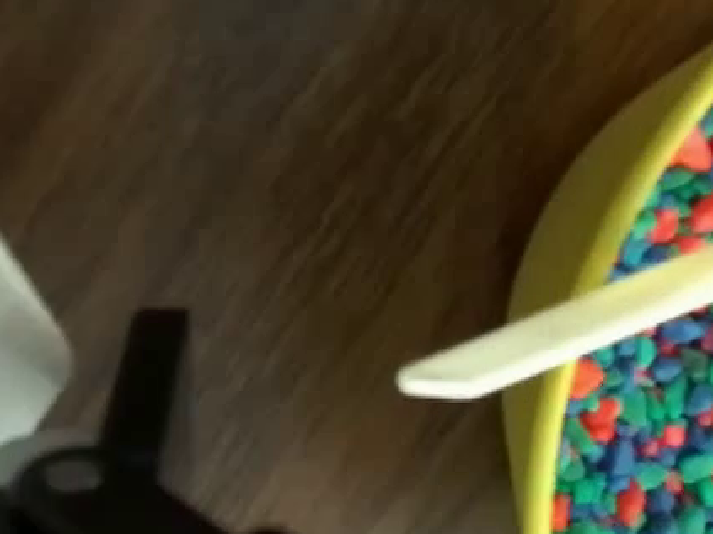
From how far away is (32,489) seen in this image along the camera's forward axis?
112 mm

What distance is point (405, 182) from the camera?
0.762ft

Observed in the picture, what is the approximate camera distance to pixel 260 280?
226mm

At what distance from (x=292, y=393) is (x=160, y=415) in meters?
0.11

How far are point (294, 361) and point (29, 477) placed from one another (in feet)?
0.40

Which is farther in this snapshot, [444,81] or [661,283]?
[444,81]

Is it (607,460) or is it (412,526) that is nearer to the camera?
(607,460)

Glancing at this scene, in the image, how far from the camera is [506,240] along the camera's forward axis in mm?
243

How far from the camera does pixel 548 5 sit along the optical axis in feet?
0.77

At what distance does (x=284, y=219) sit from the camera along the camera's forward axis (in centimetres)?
22.5

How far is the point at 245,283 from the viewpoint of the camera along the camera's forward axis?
225 millimetres

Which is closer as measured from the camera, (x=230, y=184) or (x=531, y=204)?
(x=230, y=184)

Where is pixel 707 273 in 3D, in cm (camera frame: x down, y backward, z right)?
(0.1, -17.8, 4.9)

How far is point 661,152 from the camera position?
6.75 inches

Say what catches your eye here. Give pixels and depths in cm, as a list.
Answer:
- spoon (683, 288): 17.1 cm

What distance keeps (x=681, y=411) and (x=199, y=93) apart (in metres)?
0.10

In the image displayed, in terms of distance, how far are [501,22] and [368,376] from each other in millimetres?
72

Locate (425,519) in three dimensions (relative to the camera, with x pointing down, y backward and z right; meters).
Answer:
(0.051, -0.252, 0.014)
